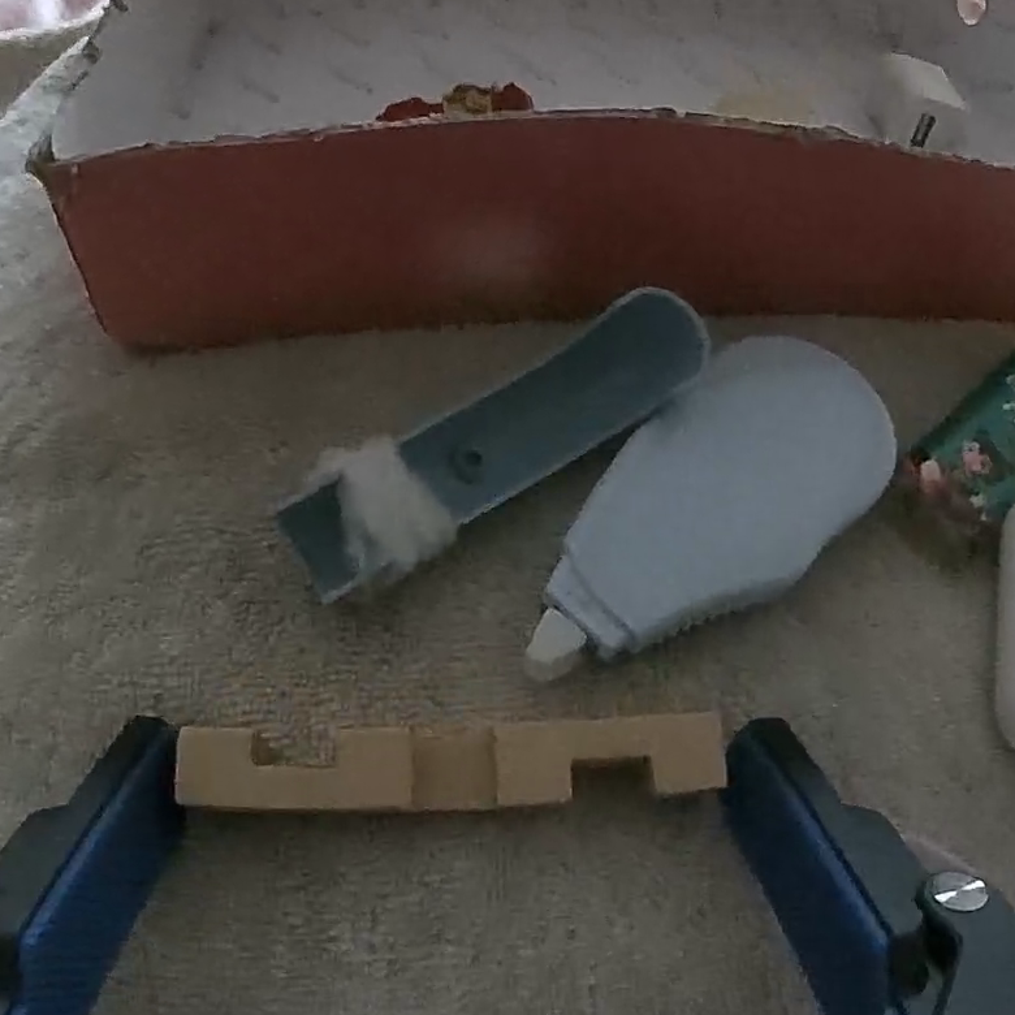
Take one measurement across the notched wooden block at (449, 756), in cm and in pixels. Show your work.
Actual span: about 1.2 cm
Edges: (448, 726), (451, 812)
Span in pixels = sqrt((451 - 448)^2 + (812 - 726)^2) = 86 px
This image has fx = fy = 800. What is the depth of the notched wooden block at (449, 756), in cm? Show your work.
Distance = focal length * actual span / span in pixels = 800 * 1.2 / 86 = 11.2 cm
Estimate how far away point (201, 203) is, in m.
0.121
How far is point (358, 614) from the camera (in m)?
0.124
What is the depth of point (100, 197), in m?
0.117
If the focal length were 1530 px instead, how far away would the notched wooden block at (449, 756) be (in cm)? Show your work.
Distance = focal length * actual span / span in pixels = 1530 * 1.2 / 86 = 21.3 cm
